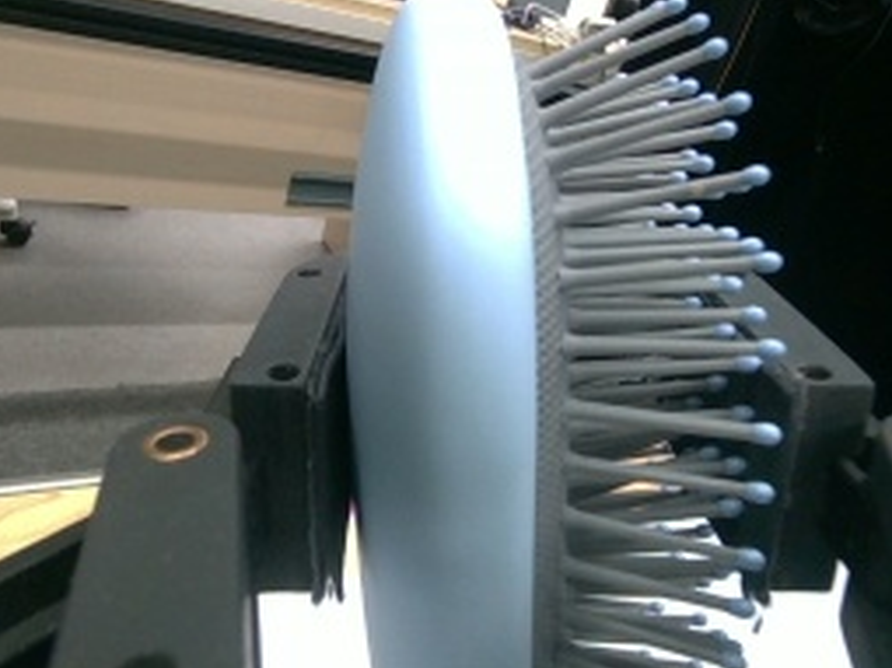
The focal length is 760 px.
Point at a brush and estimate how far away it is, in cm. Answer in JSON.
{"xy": [610, 561], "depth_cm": 7.8}
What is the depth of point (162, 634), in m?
0.05
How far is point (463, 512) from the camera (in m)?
0.07
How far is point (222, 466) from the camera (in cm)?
6.7
